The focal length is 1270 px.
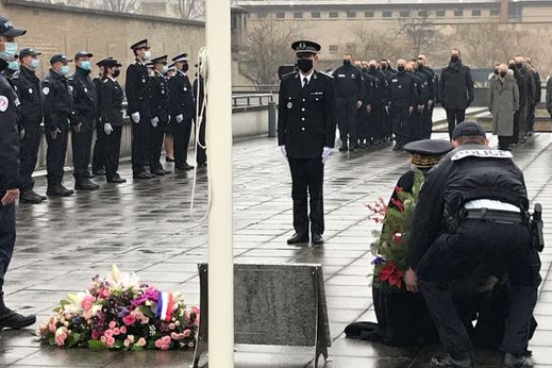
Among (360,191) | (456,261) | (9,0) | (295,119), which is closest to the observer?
(456,261)

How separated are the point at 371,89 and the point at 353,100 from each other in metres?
1.33

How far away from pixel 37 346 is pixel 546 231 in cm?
714

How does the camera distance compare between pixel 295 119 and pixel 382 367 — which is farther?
pixel 295 119

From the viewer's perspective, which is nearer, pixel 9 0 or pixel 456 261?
pixel 456 261

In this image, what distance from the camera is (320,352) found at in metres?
7.77

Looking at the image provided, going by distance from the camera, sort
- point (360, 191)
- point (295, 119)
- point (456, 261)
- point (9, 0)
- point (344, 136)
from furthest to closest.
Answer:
1. point (9, 0)
2. point (344, 136)
3. point (360, 191)
4. point (295, 119)
5. point (456, 261)

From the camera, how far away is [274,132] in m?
34.0

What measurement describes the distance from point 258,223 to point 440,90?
1247 centimetres

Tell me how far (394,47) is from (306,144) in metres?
67.1

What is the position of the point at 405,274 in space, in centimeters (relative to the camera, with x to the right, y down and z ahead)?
(82, 57, 795)

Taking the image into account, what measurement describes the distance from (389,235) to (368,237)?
5402mm

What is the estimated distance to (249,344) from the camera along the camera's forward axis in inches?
314

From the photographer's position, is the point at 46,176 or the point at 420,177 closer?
the point at 420,177

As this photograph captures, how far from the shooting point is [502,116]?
2558 cm

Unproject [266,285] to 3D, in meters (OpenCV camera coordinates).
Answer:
(-0.06, 0.63, 7.90)

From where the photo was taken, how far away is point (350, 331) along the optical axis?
862 centimetres

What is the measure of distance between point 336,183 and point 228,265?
1363 cm

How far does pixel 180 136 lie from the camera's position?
2265 centimetres

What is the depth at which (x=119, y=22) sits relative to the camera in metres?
44.5

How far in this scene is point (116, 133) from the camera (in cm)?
2106

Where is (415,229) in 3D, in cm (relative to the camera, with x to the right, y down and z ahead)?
(85, 28, 771)

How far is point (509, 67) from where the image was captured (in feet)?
92.2
